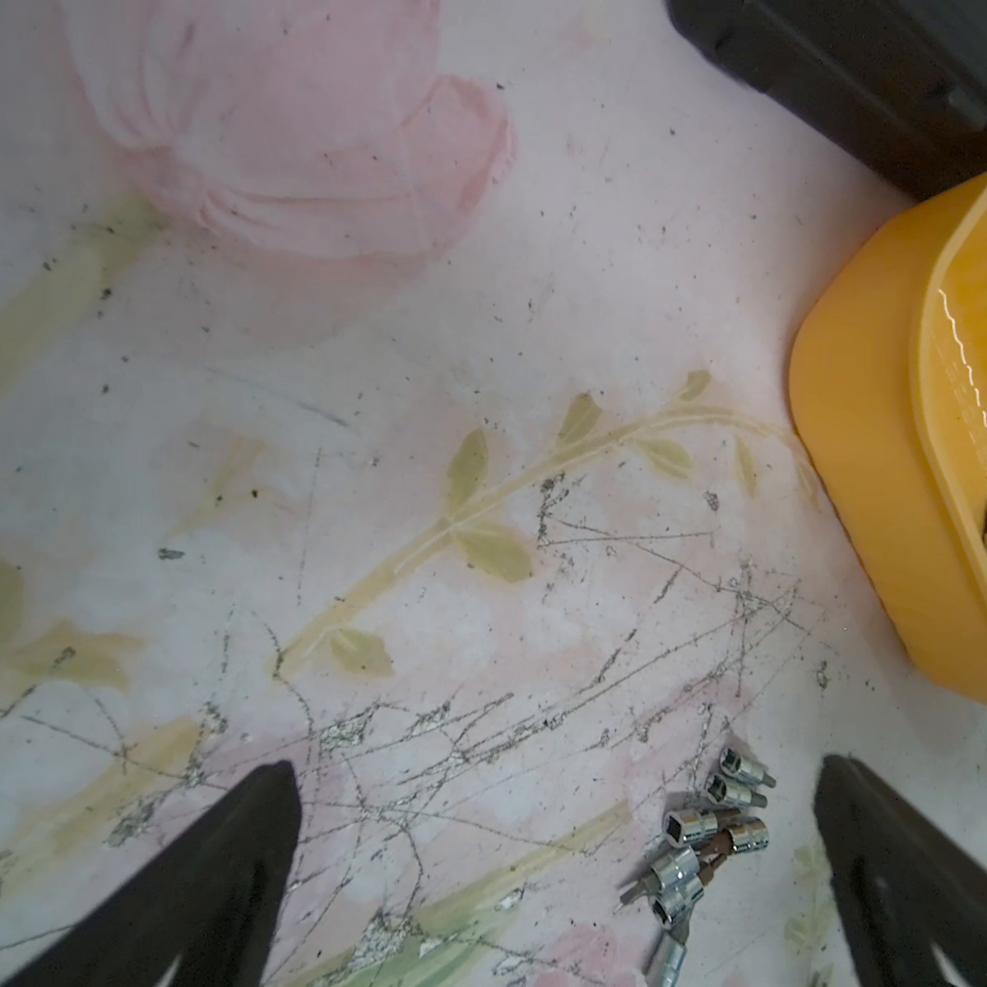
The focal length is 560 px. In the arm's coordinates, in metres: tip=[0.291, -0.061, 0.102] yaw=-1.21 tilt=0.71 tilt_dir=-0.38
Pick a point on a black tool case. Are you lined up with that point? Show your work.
Black tool case: pixel (926, 84)
Going straight down, the gripper lands at: (417, 666)
Error right in the picture ≈ 0.180 m
Error up in the picture ≈ 0.196 m
Picture right, in the arm's axes = (cos(yaw), sin(yaw)) = (cos(-1.21), sin(-1.21)) = (0.353, -0.936)
Picture up, in the arm's axes = (-sin(yaw), cos(yaw)) = (0.936, 0.353)
Move = error right × picture right + error up × picture up = 0.180 × (0.353, -0.936) + 0.196 × (0.936, 0.353) = (0.247, -0.099) m
Target = tip + move = (0.291, -0.061) + (0.247, -0.099) = (0.538, -0.160) m
Length of the move = √(0.247² + (-0.099)²) = 0.266 m
Lined up (within 0.02 m)? 0.266 ≥ 0.02, so no
